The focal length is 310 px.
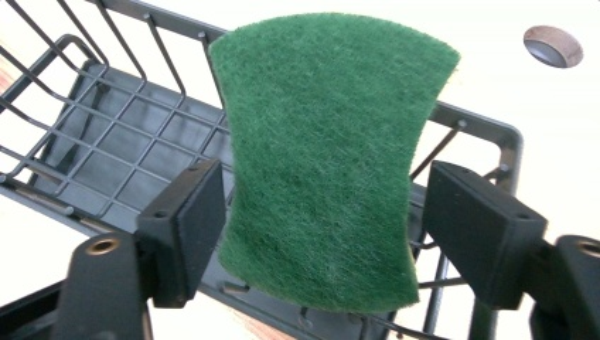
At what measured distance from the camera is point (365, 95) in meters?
0.097

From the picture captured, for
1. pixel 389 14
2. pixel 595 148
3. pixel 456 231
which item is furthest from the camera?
pixel 389 14

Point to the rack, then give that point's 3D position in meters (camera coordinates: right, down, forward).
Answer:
[106, 142], at (-0.117, -0.017, 0.185)

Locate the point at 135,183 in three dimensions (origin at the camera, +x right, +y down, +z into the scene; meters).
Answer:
(-0.095, 0.008, 0.178)

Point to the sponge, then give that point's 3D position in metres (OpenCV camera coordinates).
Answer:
(329, 157), at (0.008, -0.003, 0.087)

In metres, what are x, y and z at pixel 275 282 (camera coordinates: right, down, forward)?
(-0.007, 0.035, 0.094)

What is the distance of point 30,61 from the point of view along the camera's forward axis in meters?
0.245

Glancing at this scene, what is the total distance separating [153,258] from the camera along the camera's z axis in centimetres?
6.5

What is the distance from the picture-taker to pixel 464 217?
0.077m

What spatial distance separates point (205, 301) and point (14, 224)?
132mm

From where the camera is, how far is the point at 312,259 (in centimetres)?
9.1

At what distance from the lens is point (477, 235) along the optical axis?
7.3 cm

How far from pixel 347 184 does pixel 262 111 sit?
32 millimetres

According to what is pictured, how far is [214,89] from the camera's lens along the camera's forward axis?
0.783ft

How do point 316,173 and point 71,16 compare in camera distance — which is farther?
point 71,16

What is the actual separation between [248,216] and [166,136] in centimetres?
12.0

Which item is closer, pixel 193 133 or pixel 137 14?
pixel 137 14

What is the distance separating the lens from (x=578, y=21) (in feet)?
0.932

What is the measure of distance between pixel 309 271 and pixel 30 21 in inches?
7.30
